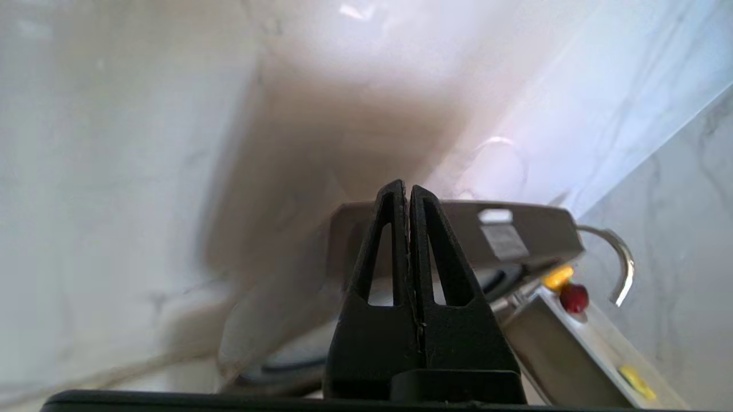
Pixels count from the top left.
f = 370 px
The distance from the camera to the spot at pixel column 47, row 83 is 19 cm.
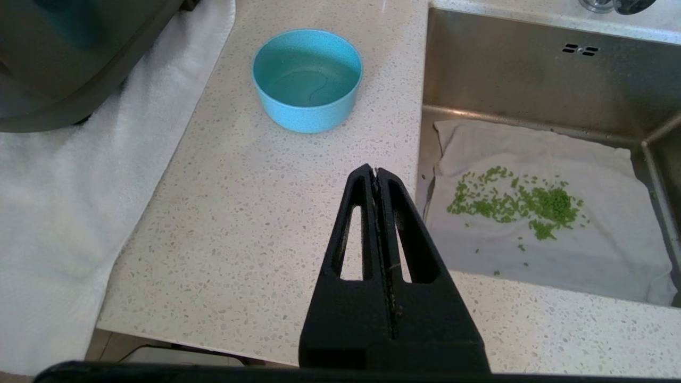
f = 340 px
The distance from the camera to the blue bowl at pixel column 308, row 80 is 40 cm.
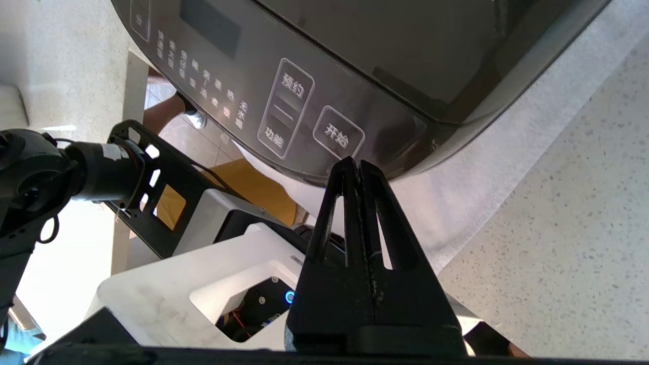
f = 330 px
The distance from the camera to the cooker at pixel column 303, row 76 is 15 cm.
